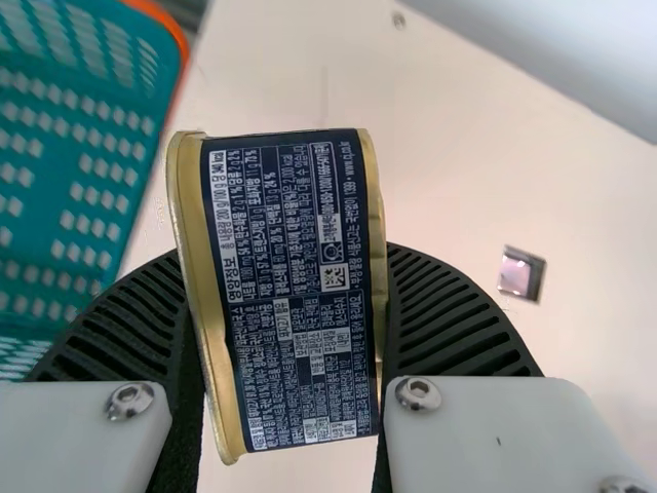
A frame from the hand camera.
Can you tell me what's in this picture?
A gripper with black ribbed fingers is holding a gold-edged item with a dark printed label above a pale surface, with a teal basket off to the left.

Camera-wise, the cream worktop at (431, 163) or the gold-rimmed can at (297, 298), which is closer?
gold-rimmed can

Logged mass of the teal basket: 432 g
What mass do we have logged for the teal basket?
The teal basket's logged mass is 432 g.

What's the camera depth reading for the spot at (532, 100)? Answer in m. Digits only.
0.46

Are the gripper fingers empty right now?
No, they're holding something.

What distance is the spot at (629, 116) from the camera at? Answer in m. Digits only.
0.55

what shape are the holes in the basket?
Small diamond-like shapes

